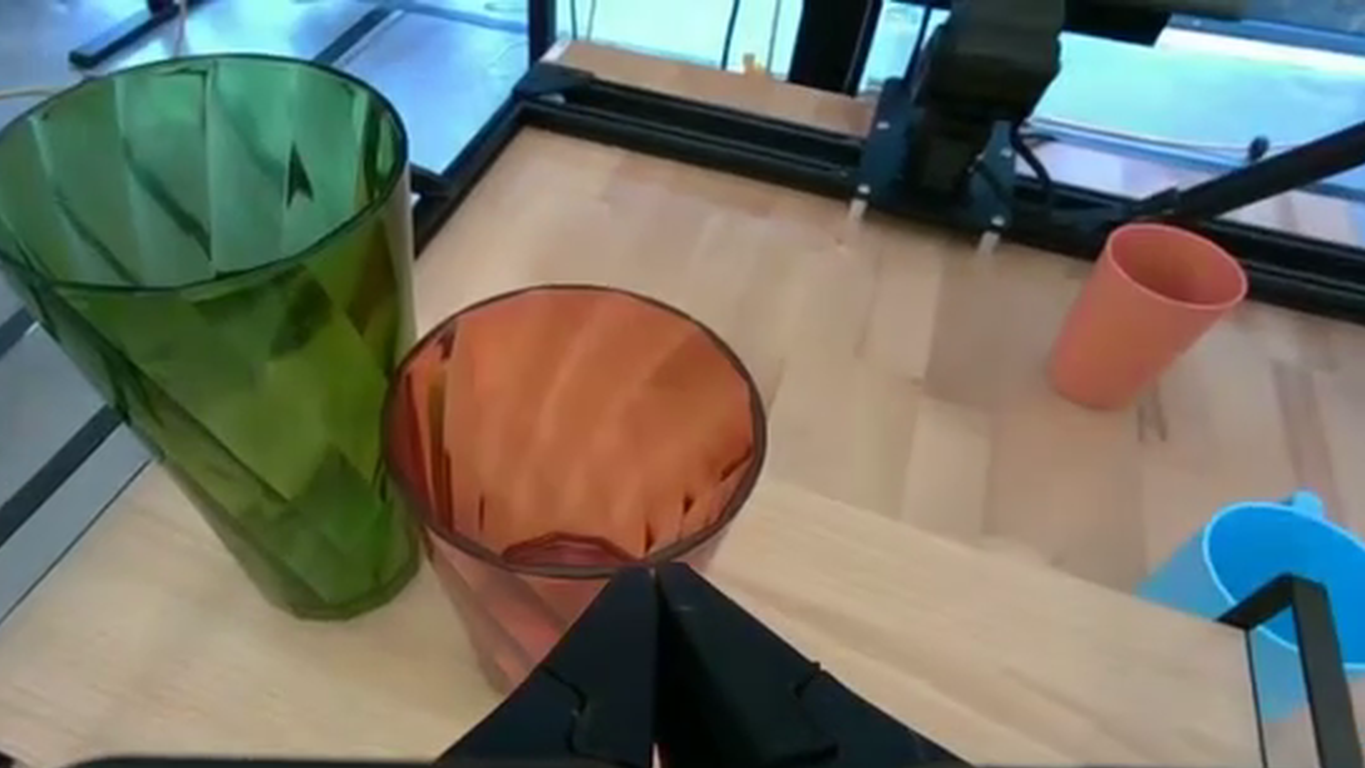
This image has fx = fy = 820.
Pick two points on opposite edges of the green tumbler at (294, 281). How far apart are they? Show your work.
Physical span ≈ 8.5 cm
Opposite edges: (128, 420), (407, 188)
Span in pixels = sqrt((407 - 128)^2 + (420 - 188)^2) = 363 px
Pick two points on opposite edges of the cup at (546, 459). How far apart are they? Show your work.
Physical span ≈ 8.4 cm
Opposite edges: (425, 539), (723, 344)
Span in pixels = sqrt((723 - 425)^2 + (539 - 344)^2) = 356 px
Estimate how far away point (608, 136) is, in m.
0.742
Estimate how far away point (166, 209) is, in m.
0.212
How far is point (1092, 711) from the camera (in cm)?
26.8
